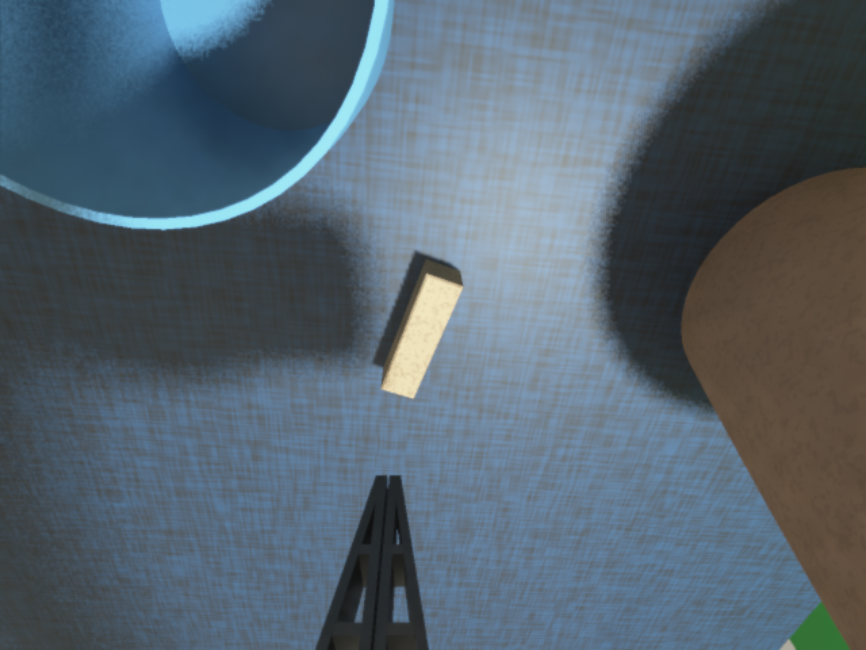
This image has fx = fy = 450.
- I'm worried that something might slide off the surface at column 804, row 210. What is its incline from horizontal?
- Roughly 79 degrees
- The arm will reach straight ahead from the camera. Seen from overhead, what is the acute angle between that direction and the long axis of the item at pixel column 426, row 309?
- Roughly 23 degrees
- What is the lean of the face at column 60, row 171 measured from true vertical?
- Roughly 2 degrees
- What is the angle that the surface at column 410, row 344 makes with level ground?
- Roughly 0 degrees
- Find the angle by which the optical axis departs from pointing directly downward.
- Roughly 28 degrees
